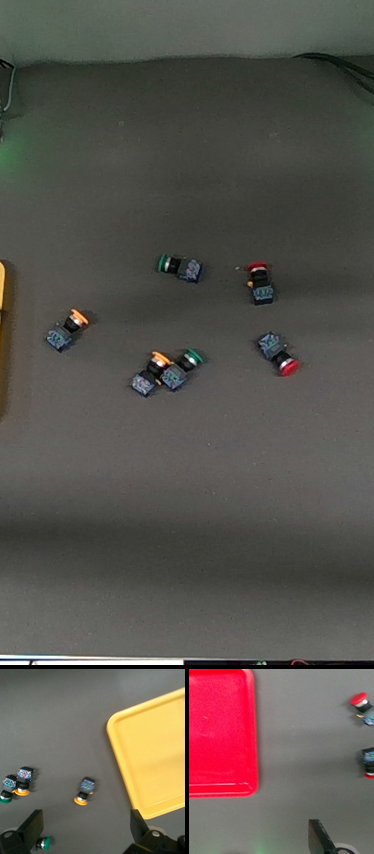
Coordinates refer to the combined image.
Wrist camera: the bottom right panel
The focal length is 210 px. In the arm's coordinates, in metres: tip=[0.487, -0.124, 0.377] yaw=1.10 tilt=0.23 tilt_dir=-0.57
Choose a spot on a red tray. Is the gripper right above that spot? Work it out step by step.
Red tray: pixel (196, 730)
Where the gripper would land: (260, 731)
Gap right in the picture: about -0.159 m
Gap up in the picture: about 0.008 m
Picture right, in the arm's axes = (cos(yaw), sin(yaw)) = (cos(1.10), sin(1.10)) = (0.454, 0.891)
Picture up, in the arm's axes = (-sin(yaw), cos(yaw)) = (-0.891, 0.454)
Move = gap right * picture right + gap up * picture up = -0.159 * (0.454, 0.891) + 0.008 * (-0.891, 0.454) = (-0.079, -0.138) m
Goal = tip + move = (0.487, -0.124) + (-0.079, -0.138) = (0.408, -0.262) m
Distance to move = sqrt((-0.079)^2 + (-0.138)^2) = 0.159 m
Lined up (within 0.02 m)? 0.159 >= 0.02, so no
